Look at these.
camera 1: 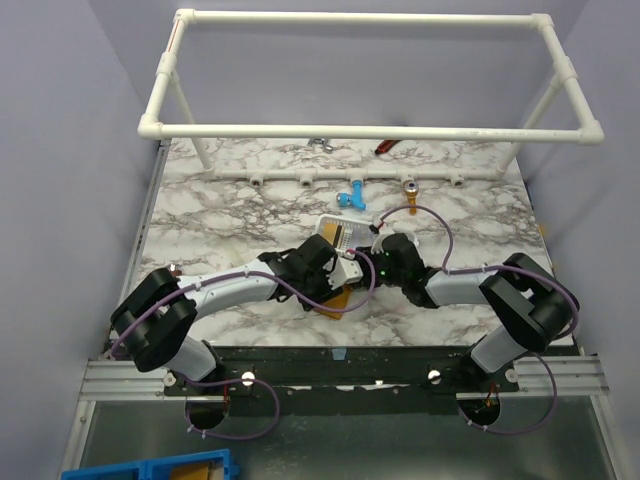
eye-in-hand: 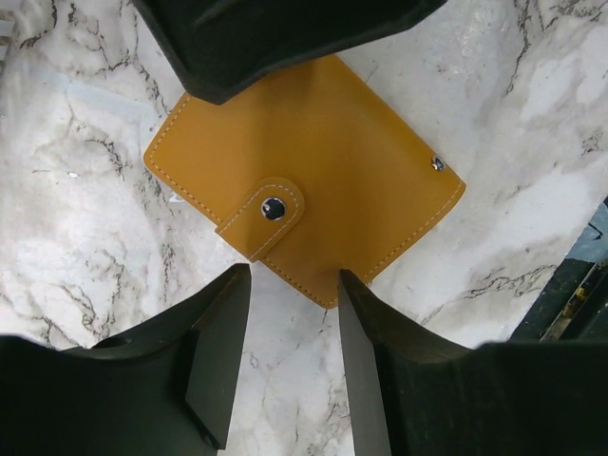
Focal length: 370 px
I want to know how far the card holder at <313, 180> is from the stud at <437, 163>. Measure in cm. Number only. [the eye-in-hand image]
4.8

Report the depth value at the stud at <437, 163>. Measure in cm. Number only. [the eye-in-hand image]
14.2

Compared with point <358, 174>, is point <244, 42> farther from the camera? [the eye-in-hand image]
no

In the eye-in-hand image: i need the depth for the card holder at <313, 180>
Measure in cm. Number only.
14.5

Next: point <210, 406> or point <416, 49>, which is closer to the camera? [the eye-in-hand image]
point <210, 406>

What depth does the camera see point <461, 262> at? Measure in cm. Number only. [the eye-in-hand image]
17.0

